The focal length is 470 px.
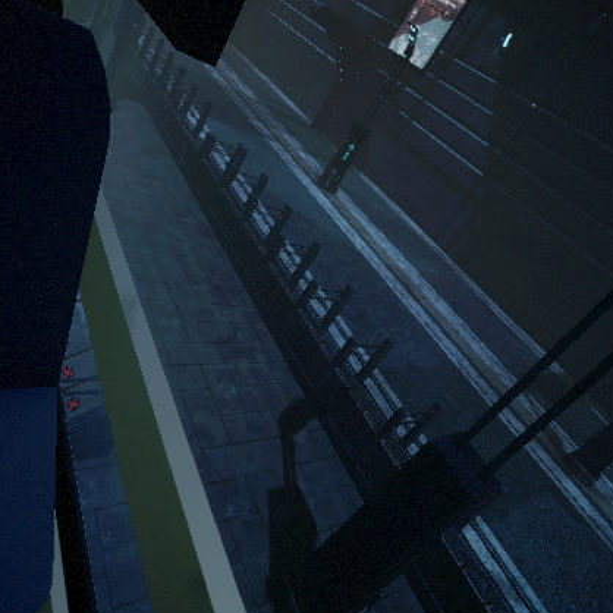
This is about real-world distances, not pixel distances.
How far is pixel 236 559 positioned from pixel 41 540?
15.2 ft

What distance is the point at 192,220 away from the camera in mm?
9467

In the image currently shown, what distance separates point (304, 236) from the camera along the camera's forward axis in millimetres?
11816

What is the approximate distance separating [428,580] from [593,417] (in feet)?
31.4

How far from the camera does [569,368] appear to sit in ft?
47.4

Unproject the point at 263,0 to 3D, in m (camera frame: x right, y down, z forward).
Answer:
(-2.70, -19.24, 27.69)

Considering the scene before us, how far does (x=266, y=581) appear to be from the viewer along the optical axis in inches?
194

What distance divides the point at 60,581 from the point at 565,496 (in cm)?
963

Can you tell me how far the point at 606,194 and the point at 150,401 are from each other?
52.3ft

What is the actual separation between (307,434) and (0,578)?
6.13m

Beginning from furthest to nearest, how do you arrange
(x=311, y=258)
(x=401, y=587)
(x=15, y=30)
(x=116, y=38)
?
(x=116, y=38), (x=311, y=258), (x=401, y=587), (x=15, y=30)

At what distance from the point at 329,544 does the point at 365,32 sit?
69.9 ft

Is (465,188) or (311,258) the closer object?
(311,258)

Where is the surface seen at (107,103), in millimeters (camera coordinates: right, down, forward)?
(-333, -343, 765)

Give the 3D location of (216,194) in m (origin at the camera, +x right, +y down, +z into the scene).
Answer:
(-1.87, -2.37, 9.63)

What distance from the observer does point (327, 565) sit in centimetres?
436

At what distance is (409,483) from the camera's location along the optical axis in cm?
375

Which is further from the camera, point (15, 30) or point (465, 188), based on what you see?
point (465, 188)

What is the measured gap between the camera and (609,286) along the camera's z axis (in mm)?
13482

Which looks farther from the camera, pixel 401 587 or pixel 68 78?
pixel 401 587

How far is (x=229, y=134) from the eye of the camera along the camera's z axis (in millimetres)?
14978

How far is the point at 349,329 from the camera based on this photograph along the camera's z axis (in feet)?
31.2

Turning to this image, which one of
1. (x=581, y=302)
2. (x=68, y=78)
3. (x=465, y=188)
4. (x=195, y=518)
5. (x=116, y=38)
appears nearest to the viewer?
(x=68, y=78)
